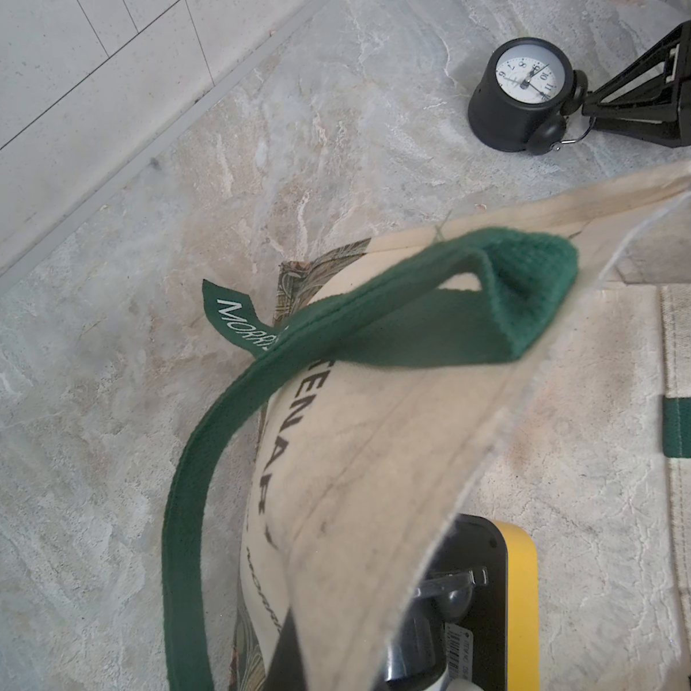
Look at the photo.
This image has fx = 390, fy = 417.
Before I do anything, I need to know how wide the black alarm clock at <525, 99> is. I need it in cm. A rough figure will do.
Around 9 cm
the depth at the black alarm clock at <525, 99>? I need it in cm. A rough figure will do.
Around 37 cm
